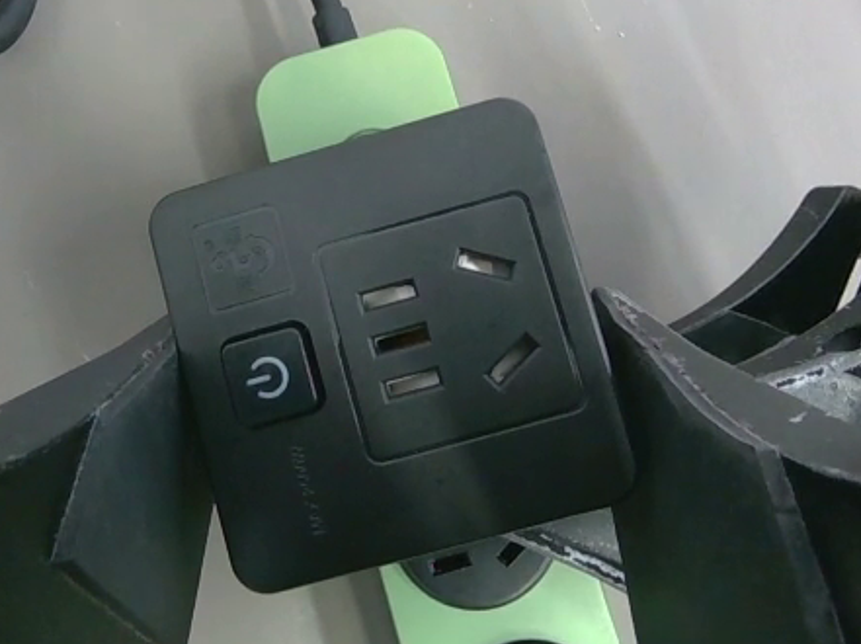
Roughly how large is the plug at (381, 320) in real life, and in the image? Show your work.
True size ~ 5.8 cm
Opposite edges: (335, 147), (442, 548)
Size in pixels = sqrt((442 - 335)**2 + (548 - 147)**2) = 415 px
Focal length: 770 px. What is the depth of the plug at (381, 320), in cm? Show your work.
Depth = focal length * true size / size in pixels = 770 * 5.8 / 415 = 10.8 cm
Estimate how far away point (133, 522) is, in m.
0.097
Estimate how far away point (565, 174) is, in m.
0.253
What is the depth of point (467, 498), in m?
0.105
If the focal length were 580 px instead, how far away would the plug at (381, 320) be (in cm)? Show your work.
Depth = focal length * true size / size in pixels = 580 * 5.8 / 415 = 8.1 cm
